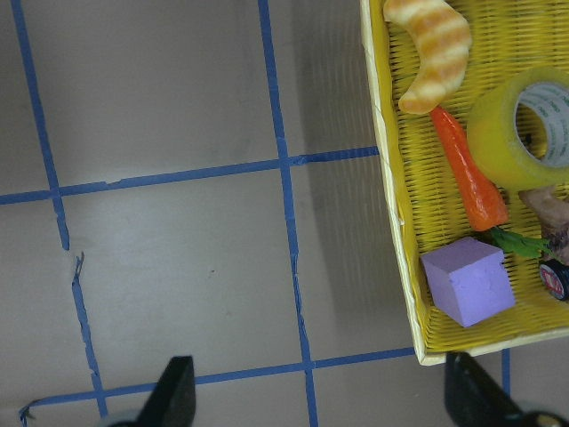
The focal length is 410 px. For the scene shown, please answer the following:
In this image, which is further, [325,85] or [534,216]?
[534,216]

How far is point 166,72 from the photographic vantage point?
0.41 m

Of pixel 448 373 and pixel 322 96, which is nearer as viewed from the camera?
pixel 448 373

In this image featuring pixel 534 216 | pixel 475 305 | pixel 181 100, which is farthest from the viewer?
pixel 534 216

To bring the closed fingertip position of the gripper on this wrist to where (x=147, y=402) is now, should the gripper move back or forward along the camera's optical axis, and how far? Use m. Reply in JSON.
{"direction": "back", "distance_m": 0.045}

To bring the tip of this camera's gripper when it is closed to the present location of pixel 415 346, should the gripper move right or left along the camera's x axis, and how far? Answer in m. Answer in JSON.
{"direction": "right", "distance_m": 0.113}

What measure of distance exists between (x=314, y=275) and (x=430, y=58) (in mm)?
249

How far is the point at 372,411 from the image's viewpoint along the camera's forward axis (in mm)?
495

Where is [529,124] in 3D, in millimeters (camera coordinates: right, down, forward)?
(258, -96, 436)

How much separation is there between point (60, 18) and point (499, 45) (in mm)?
437

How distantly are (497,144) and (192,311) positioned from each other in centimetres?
35.4

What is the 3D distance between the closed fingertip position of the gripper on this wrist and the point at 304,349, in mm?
331

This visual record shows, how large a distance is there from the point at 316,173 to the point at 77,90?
256mm

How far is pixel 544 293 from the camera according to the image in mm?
463

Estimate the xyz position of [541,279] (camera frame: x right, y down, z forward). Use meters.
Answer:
(0.285, 0.072, 0.458)

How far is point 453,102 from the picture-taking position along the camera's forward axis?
1.409 ft

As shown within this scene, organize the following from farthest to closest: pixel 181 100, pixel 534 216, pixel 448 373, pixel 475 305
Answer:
pixel 534 216 → pixel 181 100 → pixel 475 305 → pixel 448 373

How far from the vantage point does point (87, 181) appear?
0.43 m

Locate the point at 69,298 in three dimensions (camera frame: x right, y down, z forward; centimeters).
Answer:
(-23.7, 9.2, 45.2)

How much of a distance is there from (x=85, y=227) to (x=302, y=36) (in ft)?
0.98

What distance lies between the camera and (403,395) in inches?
19.36

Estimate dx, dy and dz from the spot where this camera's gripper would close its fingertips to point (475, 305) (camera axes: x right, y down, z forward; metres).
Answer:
(0.168, 0.028, 0.232)

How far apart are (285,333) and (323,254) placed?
10.1 cm

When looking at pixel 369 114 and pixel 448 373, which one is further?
pixel 369 114

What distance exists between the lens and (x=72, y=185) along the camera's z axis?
16.92 inches

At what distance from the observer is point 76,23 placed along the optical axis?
1.316 ft

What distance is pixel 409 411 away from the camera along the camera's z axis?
1.628 ft
